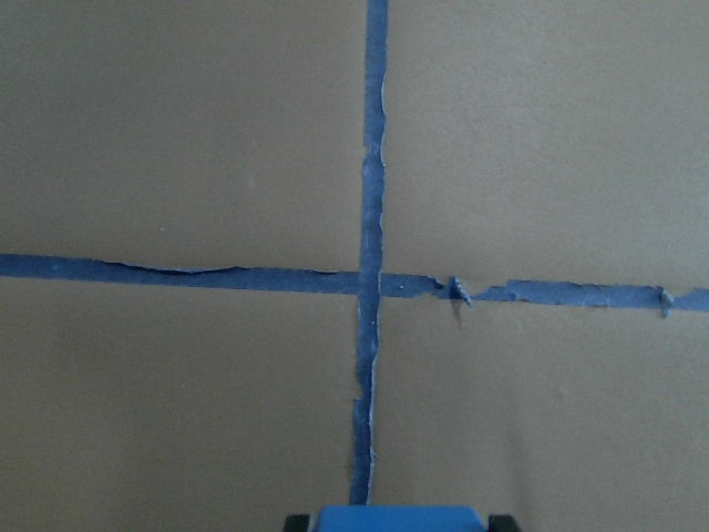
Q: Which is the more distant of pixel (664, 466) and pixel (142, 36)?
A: Pixel (142, 36), by depth.
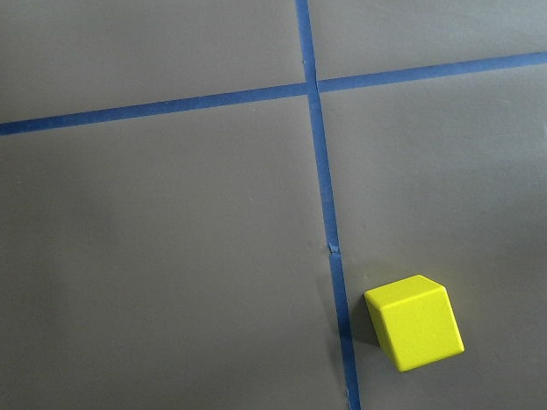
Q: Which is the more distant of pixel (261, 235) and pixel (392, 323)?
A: Pixel (261, 235), by depth.
